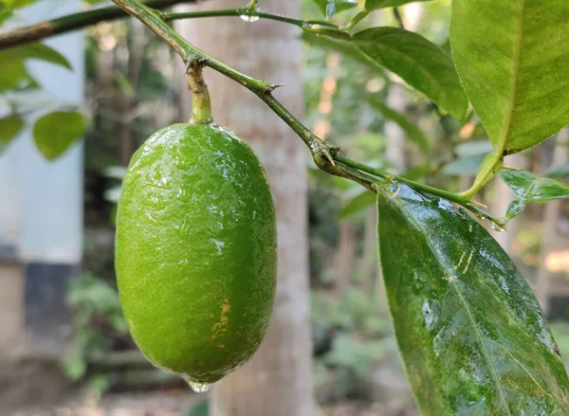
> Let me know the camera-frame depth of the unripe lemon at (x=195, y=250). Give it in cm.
21.5
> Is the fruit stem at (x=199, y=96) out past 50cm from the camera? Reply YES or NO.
NO.
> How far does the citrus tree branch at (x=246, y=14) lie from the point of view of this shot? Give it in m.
0.241
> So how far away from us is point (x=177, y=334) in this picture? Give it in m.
0.215
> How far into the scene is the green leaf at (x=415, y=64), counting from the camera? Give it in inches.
10.4
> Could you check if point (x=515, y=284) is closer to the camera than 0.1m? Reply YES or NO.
NO.
